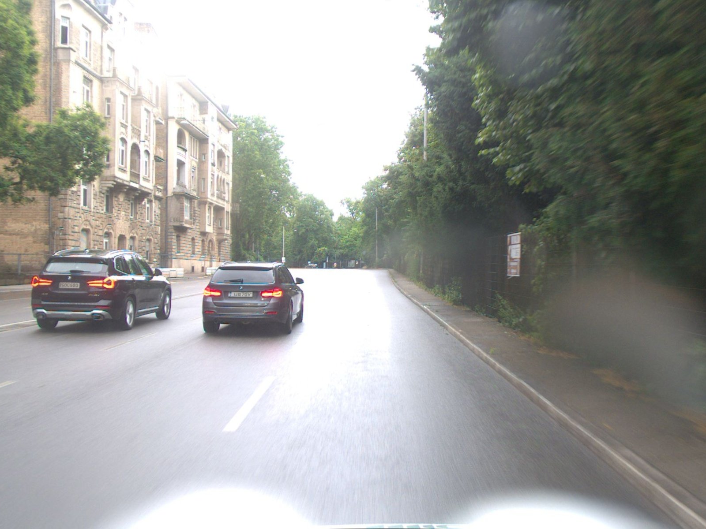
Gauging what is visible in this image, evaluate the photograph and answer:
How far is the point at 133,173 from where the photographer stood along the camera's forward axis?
5655cm

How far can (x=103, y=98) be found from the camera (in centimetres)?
5273

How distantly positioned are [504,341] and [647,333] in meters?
3.69

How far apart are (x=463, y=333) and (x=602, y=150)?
846cm

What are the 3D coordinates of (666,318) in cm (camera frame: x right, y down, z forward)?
(324, 54, 722)

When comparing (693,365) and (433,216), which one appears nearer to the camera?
(693,365)

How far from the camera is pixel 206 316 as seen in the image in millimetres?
13465

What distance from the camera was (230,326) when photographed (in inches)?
551

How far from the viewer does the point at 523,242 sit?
1391 cm

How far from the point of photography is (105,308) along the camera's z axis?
46.1ft

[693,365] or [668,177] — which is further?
[693,365]

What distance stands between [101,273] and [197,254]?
6578 cm

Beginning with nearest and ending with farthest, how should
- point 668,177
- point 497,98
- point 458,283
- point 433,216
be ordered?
point 668,177
point 497,98
point 433,216
point 458,283

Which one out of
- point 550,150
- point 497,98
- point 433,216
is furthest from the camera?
point 433,216

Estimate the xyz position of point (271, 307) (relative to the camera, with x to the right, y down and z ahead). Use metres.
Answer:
(-1.54, 0.78, 13.50)

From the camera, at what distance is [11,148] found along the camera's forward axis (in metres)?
34.0

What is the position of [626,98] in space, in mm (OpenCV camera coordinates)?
(2238, -1296, 5728)

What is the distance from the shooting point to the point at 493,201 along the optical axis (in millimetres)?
17188

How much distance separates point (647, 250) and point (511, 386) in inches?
115

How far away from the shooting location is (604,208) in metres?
6.78

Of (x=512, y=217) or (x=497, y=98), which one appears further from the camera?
(x=512, y=217)

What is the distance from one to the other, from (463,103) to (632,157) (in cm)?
1125

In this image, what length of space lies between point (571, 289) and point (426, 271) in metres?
26.7
